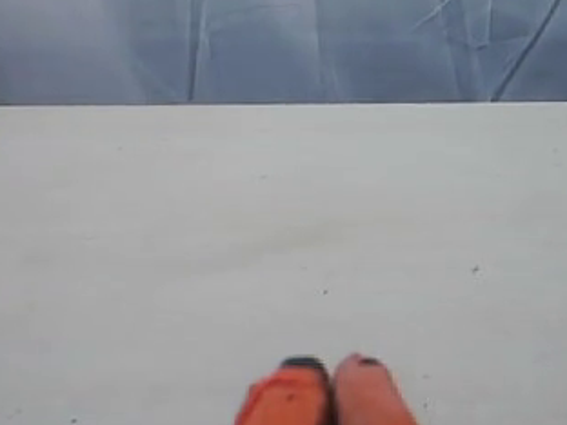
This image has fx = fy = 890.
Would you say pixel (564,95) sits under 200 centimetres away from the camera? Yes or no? Yes.
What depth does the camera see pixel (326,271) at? 48.5 centimetres.
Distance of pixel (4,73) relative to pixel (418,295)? 50.1 centimetres.
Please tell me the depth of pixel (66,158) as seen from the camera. 62.1 centimetres.
